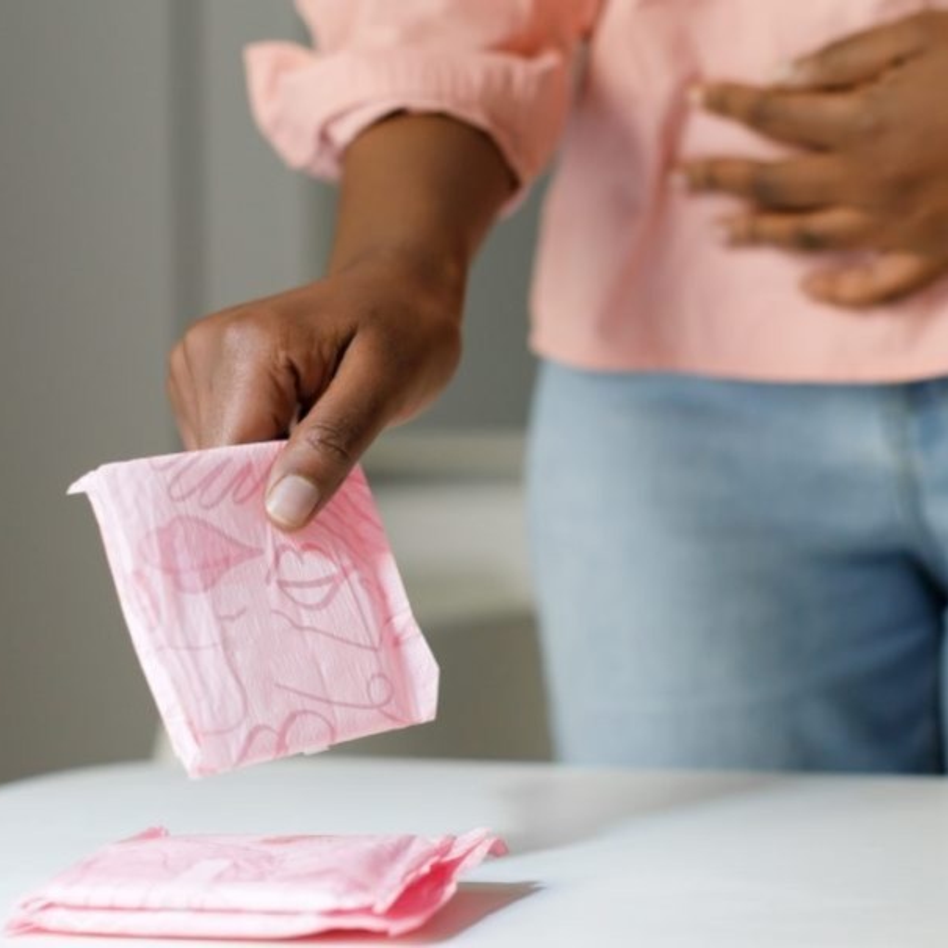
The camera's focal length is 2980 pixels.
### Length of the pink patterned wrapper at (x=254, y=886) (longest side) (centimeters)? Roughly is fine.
14

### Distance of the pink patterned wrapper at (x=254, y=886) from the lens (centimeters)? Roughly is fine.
83

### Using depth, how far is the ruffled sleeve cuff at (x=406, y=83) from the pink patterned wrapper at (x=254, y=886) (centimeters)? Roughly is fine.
37

